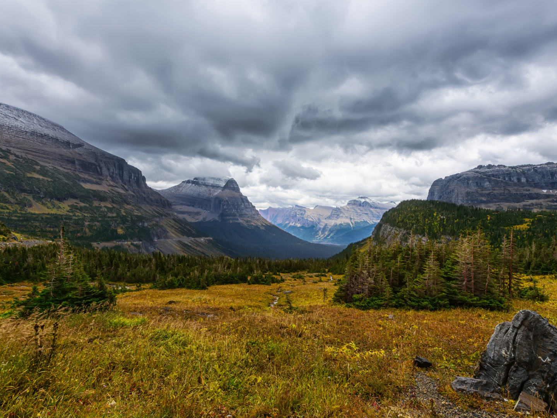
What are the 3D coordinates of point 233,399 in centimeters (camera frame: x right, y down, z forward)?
(-113, 506, 670)

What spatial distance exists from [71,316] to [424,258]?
35716 mm

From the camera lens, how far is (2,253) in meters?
68.7

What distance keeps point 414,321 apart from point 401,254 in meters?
18.1

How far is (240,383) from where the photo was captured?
7548mm

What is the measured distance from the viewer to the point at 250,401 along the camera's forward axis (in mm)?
6483

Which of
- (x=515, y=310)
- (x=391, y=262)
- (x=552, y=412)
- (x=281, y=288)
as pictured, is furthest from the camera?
(x=281, y=288)

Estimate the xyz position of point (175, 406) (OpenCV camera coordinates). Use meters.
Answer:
(-2.25, 4.45, 5.76)

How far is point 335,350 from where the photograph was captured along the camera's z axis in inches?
436

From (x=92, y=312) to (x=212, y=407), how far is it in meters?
14.0

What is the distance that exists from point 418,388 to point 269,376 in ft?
16.2

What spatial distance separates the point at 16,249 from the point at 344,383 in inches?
3968

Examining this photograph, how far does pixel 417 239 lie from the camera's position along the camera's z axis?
36.9 m

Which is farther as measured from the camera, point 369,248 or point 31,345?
point 369,248

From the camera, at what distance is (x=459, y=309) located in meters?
21.8

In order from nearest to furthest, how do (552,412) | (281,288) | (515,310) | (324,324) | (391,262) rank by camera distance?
(552,412) → (324,324) → (515,310) → (391,262) → (281,288)

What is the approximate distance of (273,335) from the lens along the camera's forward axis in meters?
12.3

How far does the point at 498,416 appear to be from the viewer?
20.6 feet

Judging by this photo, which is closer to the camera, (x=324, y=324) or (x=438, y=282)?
(x=324, y=324)

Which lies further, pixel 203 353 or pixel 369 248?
pixel 369 248

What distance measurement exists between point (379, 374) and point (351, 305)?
20.9 metres

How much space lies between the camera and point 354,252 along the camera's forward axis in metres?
35.0

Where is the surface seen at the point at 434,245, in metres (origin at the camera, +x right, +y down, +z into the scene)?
(21.09, 5.08, 32.05)
